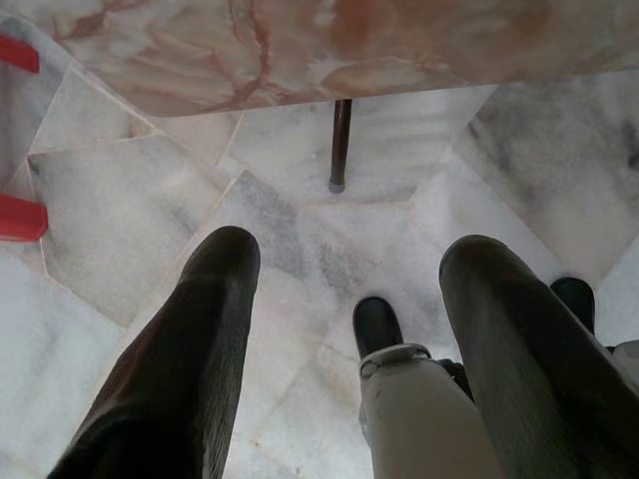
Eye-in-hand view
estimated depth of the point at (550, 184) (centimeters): 63.7
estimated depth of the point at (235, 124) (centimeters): 67.1
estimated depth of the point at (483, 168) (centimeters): 64.5
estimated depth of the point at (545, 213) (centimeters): 63.7
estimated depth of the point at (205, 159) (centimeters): 67.4
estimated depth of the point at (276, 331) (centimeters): 65.7
